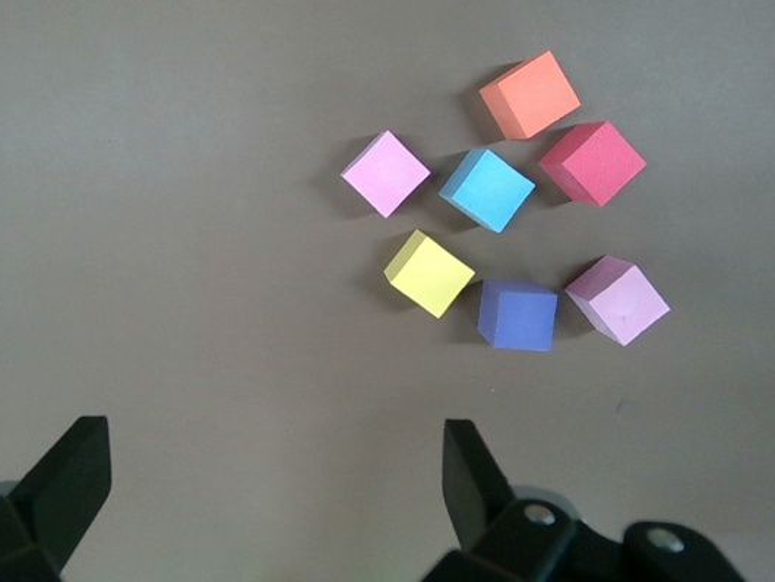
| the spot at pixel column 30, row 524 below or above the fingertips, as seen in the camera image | Below |
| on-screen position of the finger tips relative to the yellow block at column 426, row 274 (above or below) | Below |
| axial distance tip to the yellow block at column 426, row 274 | 407 millimetres |
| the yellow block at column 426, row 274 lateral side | Right |
